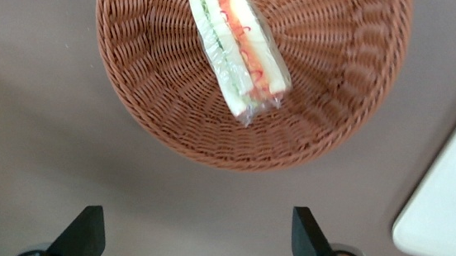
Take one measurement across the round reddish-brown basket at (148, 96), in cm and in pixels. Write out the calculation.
Real size ≈ 29.1 cm
Edges: (97, 38), (408, 38)
Size in pixels = 408 - 97 = 311 px
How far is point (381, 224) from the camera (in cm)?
42.6
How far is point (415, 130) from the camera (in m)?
0.374
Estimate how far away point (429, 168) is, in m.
0.390
